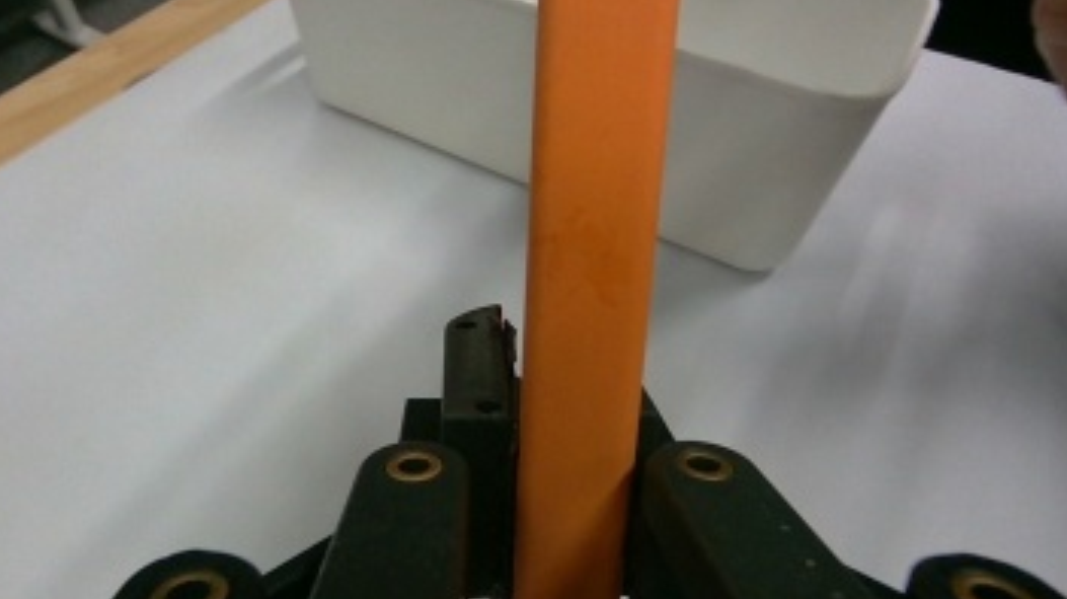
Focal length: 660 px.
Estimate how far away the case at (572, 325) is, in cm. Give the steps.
Real size: about 1.3 cm
Edge pixels: (528, 323), (646, 329)
Size in pixels = sqrt((646 - 528)^2 + (329 - 323)^2) = 118 px
Distance from the camera = focal length * real size / size in pixels = 660 * 1.3 / 118 = 7.3 cm
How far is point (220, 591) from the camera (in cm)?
5.9
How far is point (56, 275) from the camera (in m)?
0.30
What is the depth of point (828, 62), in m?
0.29
